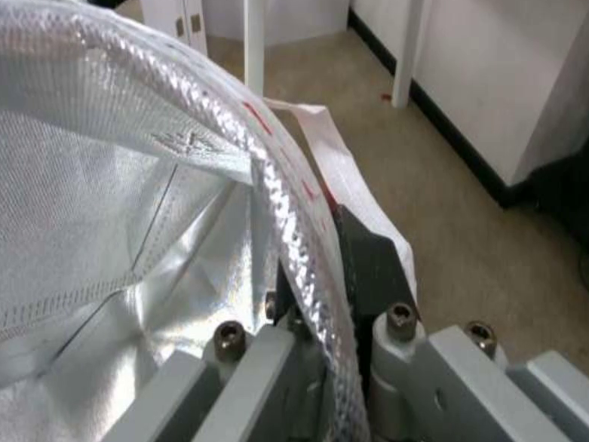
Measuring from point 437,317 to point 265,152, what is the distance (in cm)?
82.4

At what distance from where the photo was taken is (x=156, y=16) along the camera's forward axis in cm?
118.3

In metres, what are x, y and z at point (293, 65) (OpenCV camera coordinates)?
(-0.003, -0.447, 1.394)

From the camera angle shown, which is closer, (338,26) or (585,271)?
(585,271)

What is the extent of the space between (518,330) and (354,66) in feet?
2.97

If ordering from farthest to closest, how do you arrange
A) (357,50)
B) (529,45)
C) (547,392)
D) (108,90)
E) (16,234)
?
(357,50), (529,45), (16,234), (108,90), (547,392)

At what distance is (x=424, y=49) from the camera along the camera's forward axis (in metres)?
1.18

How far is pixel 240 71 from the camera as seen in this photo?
136.4cm

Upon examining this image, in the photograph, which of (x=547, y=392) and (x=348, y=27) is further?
(x=348, y=27)

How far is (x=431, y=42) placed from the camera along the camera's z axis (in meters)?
1.15

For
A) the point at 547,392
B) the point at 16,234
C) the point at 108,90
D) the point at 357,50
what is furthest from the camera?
the point at 357,50

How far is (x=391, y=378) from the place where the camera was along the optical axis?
0.09 meters

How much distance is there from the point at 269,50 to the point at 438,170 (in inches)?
29.74

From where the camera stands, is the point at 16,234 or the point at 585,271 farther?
the point at 585,271

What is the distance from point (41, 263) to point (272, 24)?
137.8cm

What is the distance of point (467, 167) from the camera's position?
3.626ft

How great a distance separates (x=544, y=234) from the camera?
0.97 metres

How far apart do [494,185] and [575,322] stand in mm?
331

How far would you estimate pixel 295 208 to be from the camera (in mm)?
88

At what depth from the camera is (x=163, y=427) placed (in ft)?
0.23

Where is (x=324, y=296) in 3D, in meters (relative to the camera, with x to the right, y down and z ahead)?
(0.007, 0.013, 0.086)

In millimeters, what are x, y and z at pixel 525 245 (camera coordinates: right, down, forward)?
(612, 49, 951)

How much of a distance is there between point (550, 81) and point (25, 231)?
1004mm
